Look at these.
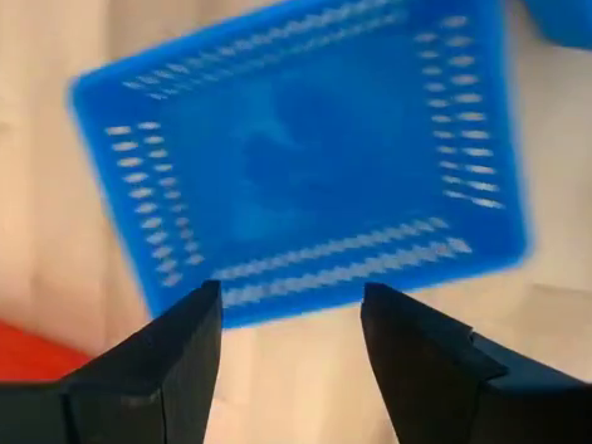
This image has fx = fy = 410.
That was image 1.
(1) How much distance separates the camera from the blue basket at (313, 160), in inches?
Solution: approx. 7.9 inches
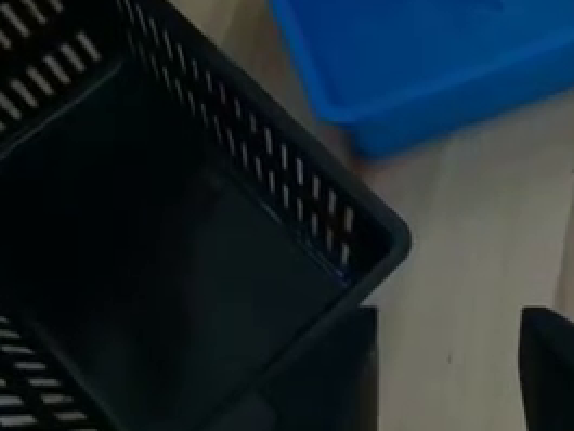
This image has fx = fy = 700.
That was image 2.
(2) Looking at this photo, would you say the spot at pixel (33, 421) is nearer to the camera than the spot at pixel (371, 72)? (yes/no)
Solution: yes
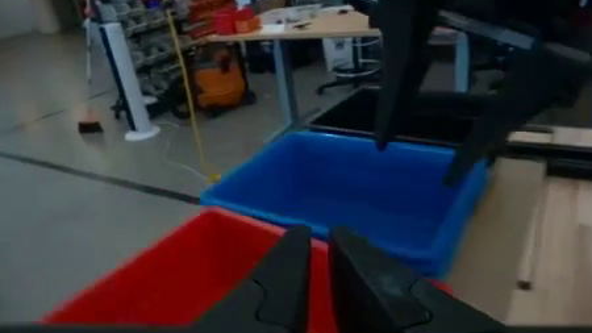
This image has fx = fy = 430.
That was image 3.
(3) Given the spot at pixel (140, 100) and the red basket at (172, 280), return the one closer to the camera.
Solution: the red basket at (172, 280)
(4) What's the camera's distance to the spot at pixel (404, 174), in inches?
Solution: approx. 12.8 inches
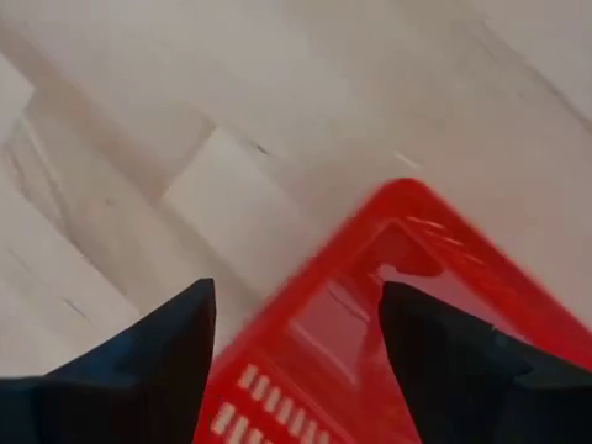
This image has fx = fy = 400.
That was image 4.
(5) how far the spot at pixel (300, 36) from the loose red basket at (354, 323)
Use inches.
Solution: approx. 4.5 inches
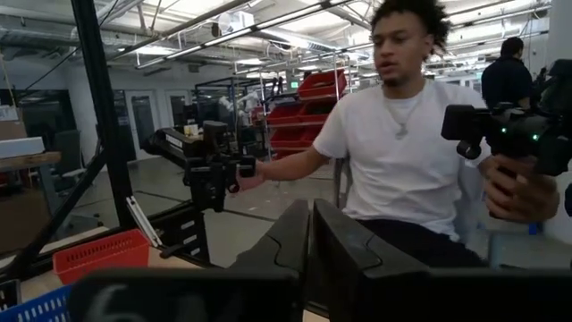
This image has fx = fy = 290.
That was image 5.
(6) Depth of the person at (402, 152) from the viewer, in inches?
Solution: approx. 28.0 inches
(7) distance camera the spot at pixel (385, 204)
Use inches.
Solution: approx. 29.6 inches
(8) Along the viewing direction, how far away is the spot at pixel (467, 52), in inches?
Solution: approx. 178.5 inches
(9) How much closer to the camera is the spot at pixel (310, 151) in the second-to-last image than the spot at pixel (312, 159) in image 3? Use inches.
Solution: 7.7 inches
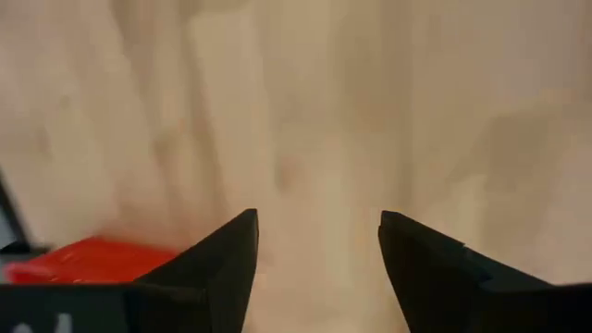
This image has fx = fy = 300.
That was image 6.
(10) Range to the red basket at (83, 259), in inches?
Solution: approx. 9.0 inches
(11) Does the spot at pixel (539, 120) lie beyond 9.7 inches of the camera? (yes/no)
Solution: no
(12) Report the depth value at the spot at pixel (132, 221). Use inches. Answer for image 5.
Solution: approx. 29.2 inches
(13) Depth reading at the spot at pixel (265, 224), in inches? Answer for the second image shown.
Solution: approx. 9.6 inches
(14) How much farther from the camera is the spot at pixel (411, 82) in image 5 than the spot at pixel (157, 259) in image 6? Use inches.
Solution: 18.0 inches
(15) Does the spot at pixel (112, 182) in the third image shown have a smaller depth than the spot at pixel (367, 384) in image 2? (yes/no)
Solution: no
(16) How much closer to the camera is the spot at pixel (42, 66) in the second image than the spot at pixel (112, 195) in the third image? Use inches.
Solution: 92.4 inches
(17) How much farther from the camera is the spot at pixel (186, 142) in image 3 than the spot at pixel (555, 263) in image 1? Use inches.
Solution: 118.2 inches
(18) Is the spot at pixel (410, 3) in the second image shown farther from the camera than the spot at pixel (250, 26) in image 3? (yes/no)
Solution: no
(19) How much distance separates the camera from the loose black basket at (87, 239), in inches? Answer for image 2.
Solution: approx. 9.9 inches
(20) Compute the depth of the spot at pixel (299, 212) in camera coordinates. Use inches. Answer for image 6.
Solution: approx. 8.7 inches
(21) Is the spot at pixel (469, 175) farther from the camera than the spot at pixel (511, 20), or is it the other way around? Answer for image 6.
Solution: the spot at pixel (469, 175)
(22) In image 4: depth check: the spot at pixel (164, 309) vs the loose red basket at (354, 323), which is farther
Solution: the loose red basket at (354, 323)
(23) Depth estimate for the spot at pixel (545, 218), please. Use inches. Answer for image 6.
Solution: approx. 7.8 inches
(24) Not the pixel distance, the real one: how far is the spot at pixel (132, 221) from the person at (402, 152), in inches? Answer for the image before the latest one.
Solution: approx. 27.8 inches
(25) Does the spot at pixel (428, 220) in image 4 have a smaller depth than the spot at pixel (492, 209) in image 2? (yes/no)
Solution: yes
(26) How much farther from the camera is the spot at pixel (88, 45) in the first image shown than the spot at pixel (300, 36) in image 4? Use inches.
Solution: 1.6 inches
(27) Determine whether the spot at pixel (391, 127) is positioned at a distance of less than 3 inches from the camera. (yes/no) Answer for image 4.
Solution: no
